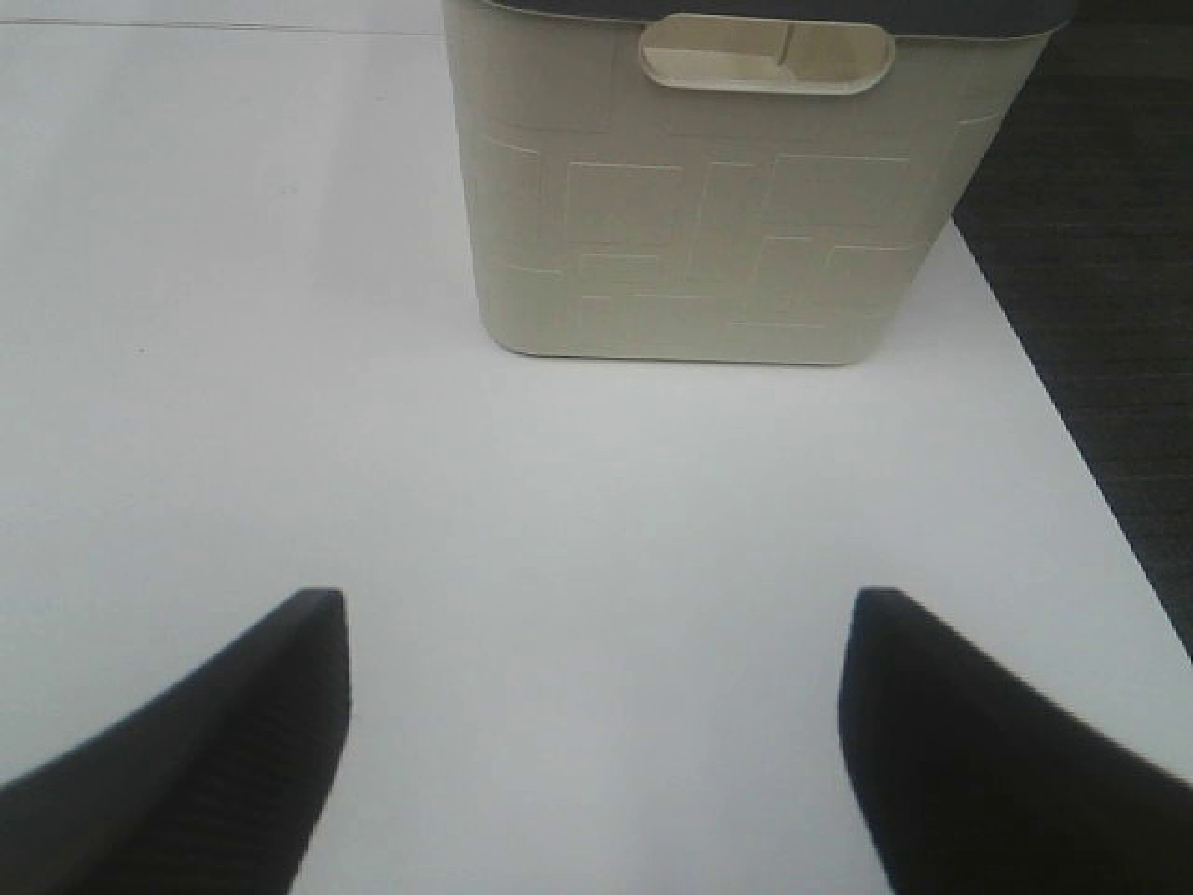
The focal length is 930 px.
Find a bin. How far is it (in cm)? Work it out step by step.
Position in the image: (748, 206)
Edge pixels: (463, 182), (968, 182)
Size in the image = 968 - 463 = 505 px
Actual size ≈ 18.4 cm
Depth = focal length · actual size / size in the image = 930 · 18.4 / 505 = 33.9 cm
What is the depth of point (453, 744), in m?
0.310
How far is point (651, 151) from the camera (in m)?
0.320
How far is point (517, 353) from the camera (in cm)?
42.7
